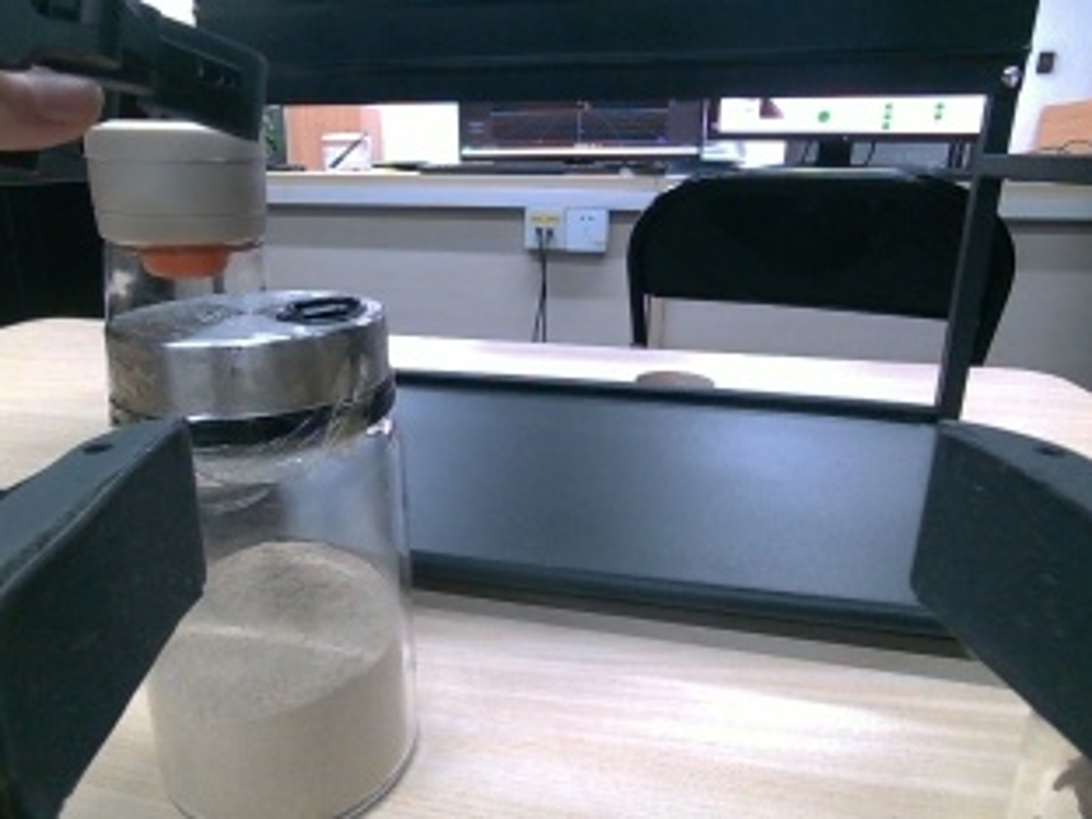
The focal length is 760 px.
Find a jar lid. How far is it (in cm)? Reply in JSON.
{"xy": [267, 355], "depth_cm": 14.0}
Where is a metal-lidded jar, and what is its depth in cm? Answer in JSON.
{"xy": [281, 673], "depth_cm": 16.1}
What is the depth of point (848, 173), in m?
0.91
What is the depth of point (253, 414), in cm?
14.2
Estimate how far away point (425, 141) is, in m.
2.14
